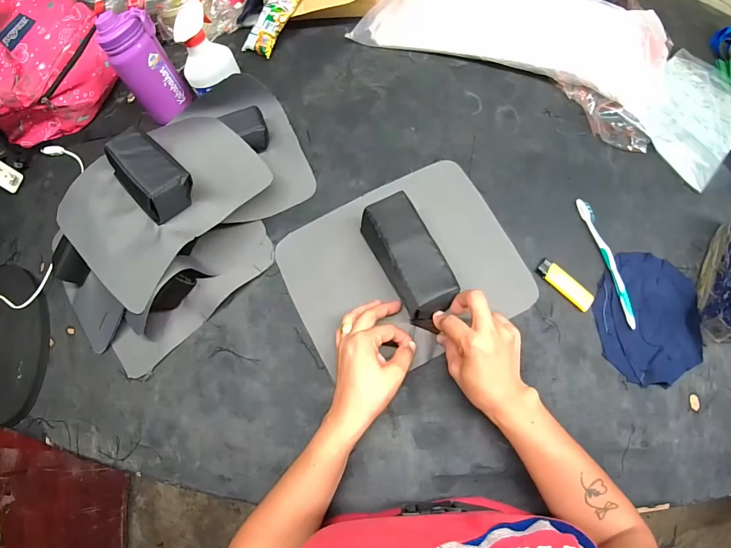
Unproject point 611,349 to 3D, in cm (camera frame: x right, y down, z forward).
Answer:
(30.1, 8.5, 42.8)

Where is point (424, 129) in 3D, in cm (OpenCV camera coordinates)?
(8.2, -20.6, 55.1)

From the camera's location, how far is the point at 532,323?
0.45 meters

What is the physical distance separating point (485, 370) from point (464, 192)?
0.801 ft

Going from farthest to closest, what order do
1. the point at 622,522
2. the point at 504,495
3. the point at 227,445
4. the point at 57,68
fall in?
1. the point at 57,68
2. the point at 227,445
3. the point at 504,495
4. the point at 622,522

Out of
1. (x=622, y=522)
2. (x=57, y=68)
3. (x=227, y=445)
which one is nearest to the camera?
(x=622, y=522)

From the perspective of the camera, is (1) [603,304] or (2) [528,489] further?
(1) [603,304]

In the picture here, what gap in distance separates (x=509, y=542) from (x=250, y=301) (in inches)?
15.36

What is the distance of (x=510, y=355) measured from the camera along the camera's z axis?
1.228ft

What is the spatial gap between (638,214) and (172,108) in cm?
73.5

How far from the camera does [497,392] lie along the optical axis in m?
0.36

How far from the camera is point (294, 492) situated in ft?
1.13

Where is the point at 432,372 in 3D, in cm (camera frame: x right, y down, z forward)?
(7.5, 10.9, 44.4)

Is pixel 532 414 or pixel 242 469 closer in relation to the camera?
pixel 532 414

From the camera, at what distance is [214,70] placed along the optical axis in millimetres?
513

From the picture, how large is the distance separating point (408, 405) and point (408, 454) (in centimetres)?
5.6

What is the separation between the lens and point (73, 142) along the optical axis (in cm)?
62.7

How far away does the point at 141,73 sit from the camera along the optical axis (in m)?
0.49

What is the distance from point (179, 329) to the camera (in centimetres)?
48.5

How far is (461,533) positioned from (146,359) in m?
0.43

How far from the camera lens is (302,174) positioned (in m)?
0.53

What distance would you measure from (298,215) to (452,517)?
400 mm

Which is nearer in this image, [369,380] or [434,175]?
[369,380]
